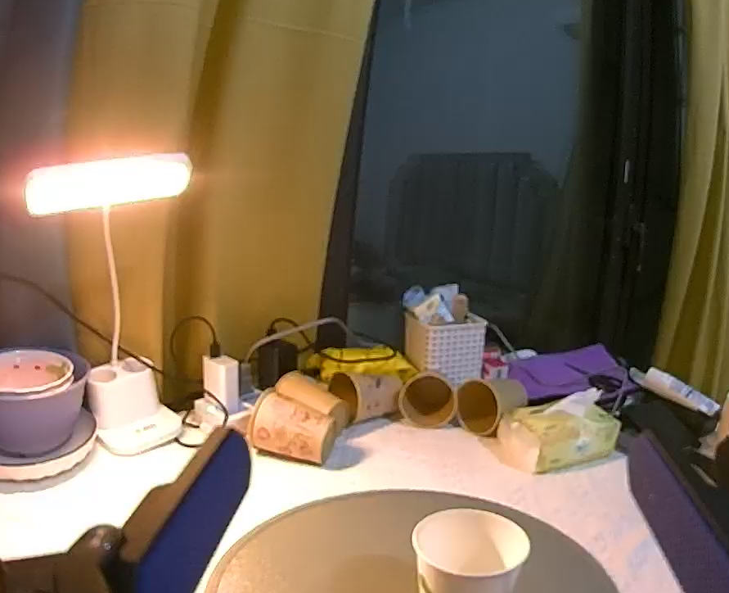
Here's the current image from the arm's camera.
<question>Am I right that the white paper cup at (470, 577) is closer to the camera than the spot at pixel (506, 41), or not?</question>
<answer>yes</answer>
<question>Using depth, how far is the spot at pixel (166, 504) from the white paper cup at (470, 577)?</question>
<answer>about 0.221 metres</answer>
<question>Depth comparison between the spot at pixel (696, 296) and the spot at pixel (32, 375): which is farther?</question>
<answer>the spot at pixel (696, 296)</answer>
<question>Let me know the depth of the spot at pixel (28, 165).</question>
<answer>about 0.450 metres</answer>
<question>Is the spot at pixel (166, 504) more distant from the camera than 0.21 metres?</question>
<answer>no</answer>
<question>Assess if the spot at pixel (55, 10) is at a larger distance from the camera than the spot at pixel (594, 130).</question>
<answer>no</answer>
